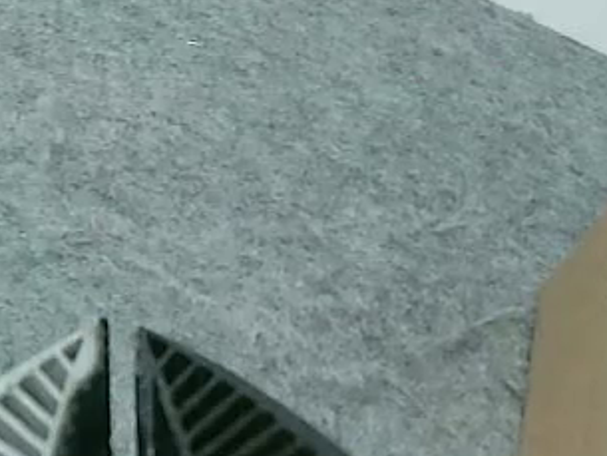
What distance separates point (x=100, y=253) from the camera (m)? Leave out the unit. 0.241
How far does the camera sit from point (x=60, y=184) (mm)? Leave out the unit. 251
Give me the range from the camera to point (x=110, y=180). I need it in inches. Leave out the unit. 10.2
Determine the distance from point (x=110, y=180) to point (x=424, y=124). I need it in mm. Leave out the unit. 115
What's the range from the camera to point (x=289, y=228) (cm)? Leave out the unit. 26.9
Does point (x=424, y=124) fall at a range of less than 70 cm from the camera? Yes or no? Yes.
